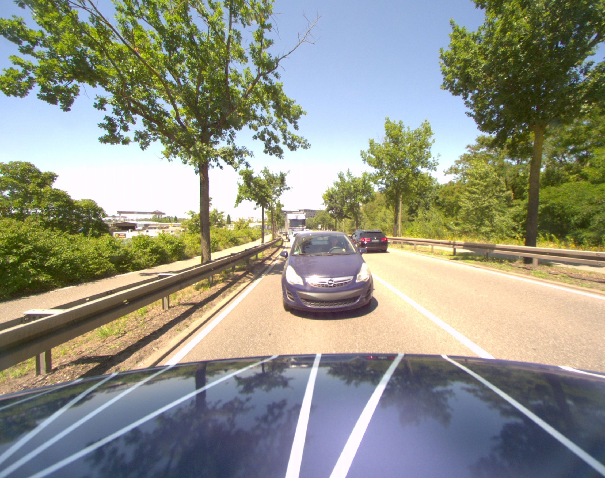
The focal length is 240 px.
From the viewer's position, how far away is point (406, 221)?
128 feet

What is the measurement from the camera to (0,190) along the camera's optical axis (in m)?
11.2

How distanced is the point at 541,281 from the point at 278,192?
27.0 meters

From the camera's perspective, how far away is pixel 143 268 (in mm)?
9372

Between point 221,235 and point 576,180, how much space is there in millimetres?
27205

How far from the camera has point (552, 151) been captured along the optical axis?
1929 cm

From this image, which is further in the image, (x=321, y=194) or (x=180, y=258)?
(x=321, y=194)

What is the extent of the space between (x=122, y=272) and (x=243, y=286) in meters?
4.62

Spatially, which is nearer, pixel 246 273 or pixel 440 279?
pixel 440 279

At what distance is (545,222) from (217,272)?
25.6 meters

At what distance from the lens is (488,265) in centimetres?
837

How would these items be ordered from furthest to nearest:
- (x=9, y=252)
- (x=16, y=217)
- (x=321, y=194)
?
(x=321, y=194), (x=16, y=217), (x=9, y=252)

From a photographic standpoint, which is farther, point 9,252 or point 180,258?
point 180,258

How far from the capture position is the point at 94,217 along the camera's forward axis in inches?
561

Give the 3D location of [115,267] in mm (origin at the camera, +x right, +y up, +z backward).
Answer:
(-6317, -955, -8818)

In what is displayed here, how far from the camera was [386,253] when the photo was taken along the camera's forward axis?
42.1ft

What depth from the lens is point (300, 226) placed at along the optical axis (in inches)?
1349

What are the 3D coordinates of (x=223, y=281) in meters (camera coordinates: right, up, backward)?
(-2.31, -1.27, -7.54)

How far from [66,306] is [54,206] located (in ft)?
29.3

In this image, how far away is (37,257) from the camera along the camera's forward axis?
6341 millimetres

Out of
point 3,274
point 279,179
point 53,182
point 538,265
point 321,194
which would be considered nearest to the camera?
point 3,274

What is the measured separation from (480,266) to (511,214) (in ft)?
55.5

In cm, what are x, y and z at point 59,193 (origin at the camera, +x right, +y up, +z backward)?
(-1178, 224, -1274)
